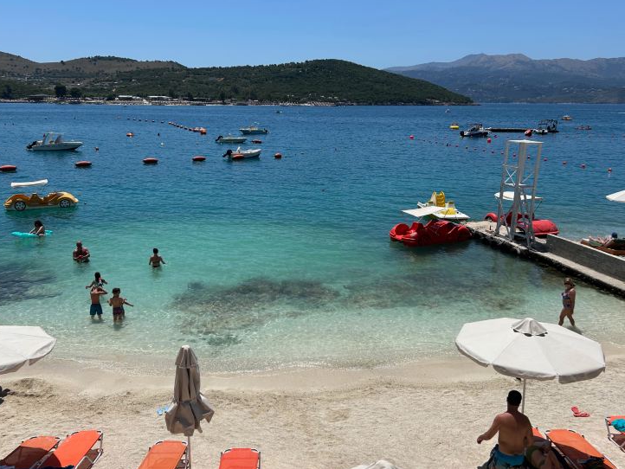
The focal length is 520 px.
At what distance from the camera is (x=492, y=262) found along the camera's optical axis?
21419mm

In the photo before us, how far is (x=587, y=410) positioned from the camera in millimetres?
10382

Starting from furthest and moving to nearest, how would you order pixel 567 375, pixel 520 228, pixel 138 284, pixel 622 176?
1. pixel 622 176
2. pixel 520 228
3. pixel 138 284
4. pixel 567 375

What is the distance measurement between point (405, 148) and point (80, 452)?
6637 cm

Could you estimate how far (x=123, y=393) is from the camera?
1131 cm

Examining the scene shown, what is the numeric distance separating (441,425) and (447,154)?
58.0 meters

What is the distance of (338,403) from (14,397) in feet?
22.7

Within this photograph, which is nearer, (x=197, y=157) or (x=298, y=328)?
(x=298, y=328)

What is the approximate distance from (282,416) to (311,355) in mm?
3117

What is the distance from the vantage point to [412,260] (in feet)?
71.2

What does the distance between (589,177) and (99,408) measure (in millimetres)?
46390

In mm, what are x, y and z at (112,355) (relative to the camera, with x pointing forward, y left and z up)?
(13294, 5076, -3069)

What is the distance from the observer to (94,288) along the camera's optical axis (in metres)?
15.4

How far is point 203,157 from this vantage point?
55749 millimetres

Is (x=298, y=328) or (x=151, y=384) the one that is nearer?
(x=151, y=384)

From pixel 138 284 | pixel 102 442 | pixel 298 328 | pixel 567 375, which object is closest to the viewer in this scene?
pixel 567 375

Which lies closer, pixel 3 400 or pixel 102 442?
pixel 102 442

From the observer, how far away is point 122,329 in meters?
14.8

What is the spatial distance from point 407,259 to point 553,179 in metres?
29.2

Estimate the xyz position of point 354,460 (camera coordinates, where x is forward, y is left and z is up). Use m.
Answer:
(8.86, -0.70, -3.80)

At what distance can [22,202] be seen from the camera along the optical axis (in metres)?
30.0

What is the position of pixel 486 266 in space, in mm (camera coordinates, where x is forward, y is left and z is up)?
(20870, -6921, -1284)

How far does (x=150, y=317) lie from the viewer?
51.1ft
